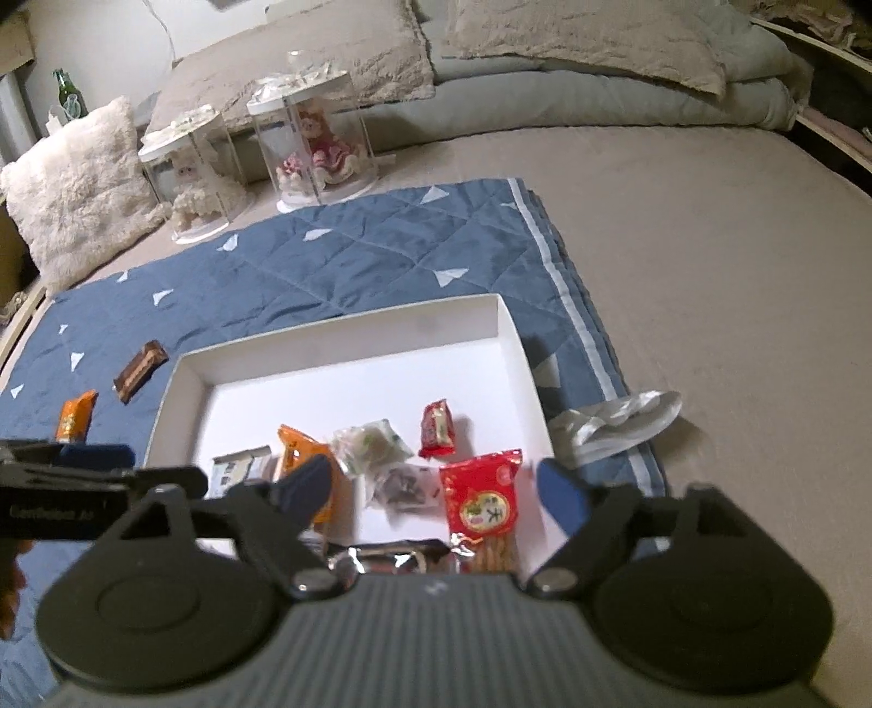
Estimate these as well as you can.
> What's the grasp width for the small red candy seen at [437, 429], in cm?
Probably around 2.6 cm.
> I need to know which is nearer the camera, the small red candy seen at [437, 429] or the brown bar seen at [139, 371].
The nearer one is the small red candy.
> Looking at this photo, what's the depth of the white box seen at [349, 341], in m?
I'd say 0.365 m.
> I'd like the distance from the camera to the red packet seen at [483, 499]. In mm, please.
About 252 mm from the camera.
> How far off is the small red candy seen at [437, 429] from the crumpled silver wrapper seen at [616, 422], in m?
0.135 m or so.
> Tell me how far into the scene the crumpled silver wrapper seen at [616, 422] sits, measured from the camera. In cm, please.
Around 28.0 cm.
